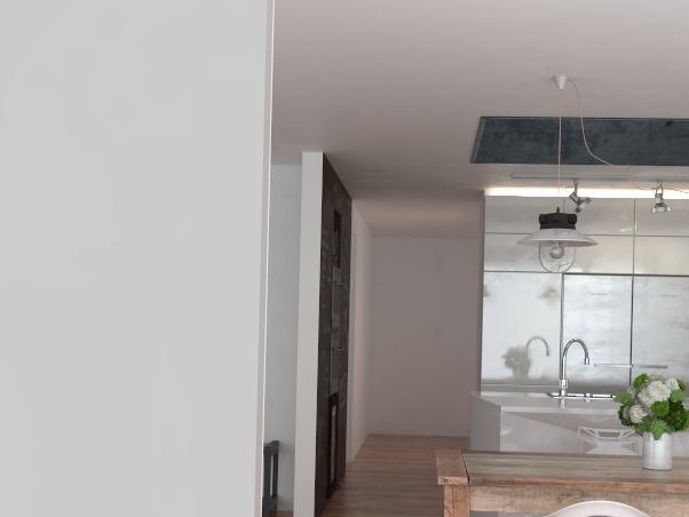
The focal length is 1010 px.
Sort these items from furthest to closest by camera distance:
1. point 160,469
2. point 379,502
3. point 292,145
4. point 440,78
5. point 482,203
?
point 482,203 > point 379,502 > point 292,145 > point 440,78 > point 160,469

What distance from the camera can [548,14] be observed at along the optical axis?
3.78m

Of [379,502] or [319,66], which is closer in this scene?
[319,66]

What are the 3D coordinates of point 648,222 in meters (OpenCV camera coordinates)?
(2.44, -0.29, 8.14)

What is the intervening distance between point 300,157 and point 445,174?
3.99 feet

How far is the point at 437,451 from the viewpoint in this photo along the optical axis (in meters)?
4.98

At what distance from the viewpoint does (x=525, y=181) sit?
7.89 metres

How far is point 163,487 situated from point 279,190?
5.19m

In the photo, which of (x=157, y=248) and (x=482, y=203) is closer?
(x=157, y=248)

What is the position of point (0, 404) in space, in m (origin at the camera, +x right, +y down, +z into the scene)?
(-0.81, 0.34, 2.38)

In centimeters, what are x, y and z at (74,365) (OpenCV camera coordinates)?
(-63, 25, 238)

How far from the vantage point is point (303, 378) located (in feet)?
22.2

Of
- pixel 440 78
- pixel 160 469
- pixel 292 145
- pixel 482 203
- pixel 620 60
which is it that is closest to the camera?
pixel 160 469

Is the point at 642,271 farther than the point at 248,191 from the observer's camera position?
Yes

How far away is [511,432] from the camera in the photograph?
6.25 meters

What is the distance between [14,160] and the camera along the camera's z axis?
242 cm

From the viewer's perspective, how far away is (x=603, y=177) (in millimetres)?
7504

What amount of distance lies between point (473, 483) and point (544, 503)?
1.02ft

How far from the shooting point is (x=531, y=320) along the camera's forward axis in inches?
321

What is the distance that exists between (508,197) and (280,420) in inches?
103

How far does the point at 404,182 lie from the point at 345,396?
6.73ft

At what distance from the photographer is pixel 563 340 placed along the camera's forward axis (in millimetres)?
8142

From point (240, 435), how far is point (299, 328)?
14.7 feet
